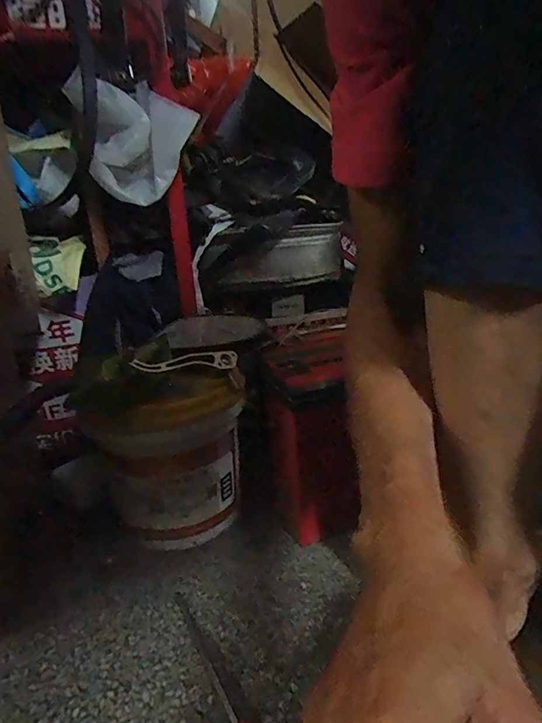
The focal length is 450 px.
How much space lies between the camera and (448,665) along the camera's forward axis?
5.87 inches

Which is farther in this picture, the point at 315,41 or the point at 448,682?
the point at 315,41

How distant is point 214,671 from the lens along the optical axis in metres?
0.34

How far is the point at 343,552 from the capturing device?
17.77 inches

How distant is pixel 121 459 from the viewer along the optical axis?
439mm

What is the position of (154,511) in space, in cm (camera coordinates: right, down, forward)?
(-11.8, 15.2, 45.1)

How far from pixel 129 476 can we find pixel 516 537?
1.112 feet

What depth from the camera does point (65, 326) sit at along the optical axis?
0.54m

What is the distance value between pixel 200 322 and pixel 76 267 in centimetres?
15.3

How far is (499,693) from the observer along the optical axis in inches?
5.74

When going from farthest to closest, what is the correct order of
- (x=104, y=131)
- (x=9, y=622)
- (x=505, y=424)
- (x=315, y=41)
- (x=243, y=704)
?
(x=315, y=41)
(x=104, y=131)
(x=9, y=622)
(x=243, y=704)
(x=505, y=424)

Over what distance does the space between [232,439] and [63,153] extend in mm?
364

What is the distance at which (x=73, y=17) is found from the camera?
0.45m

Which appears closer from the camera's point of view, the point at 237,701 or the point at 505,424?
the point at 505,424

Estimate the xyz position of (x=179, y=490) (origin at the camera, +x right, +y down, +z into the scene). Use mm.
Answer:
(-92, 129, 445)

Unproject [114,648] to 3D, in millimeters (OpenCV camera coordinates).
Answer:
(-128, 236, 366)

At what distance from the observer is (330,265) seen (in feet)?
2.05

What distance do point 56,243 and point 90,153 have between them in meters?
0.12

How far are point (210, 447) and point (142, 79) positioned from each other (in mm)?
397

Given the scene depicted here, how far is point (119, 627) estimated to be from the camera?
0.38 m

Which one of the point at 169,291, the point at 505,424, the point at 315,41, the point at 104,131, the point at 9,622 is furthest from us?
the point at 315,41

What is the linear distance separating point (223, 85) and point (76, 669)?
70.2 cm
